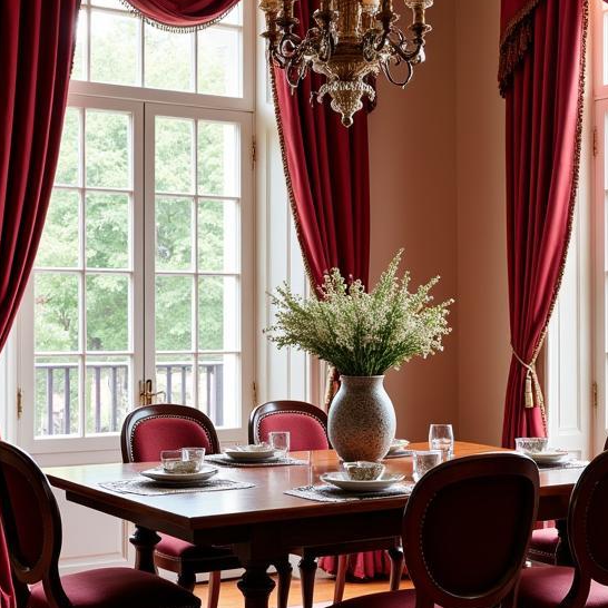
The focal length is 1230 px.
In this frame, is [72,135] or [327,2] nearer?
[327,2]

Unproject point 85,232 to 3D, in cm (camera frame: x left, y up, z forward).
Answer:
(103, 34, 586)

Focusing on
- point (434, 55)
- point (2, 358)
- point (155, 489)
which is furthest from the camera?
point (434, 55)

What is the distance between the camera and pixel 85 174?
19.2 ft

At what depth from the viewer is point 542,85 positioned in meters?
5.92

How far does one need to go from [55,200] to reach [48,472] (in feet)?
6.48

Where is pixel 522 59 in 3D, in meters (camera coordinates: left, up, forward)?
(-1.09, 1.22, 6.06)

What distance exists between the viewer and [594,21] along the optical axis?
5.94 meters

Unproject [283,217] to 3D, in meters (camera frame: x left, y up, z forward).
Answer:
(0.10, 0.44, 6.29)

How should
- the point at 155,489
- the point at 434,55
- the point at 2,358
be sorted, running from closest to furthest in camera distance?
the point at 155,489
the point at 2,358
the point at 434,55

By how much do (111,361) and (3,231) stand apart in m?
0.87

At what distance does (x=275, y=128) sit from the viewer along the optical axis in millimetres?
6270

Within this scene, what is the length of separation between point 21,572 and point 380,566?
283cm

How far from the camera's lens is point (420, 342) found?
13.6 ft

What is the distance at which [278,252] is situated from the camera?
6286 millimetres

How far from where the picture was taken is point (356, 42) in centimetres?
404

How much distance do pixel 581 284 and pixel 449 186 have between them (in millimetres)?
1054

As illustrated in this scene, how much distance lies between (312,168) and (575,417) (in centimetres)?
179

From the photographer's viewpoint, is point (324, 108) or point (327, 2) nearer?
point (327, 2)

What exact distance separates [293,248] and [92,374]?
1.21 m

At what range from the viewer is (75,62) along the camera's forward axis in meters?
5.84

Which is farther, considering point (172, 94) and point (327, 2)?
point (172, 94)

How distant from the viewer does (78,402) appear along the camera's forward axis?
583 cm
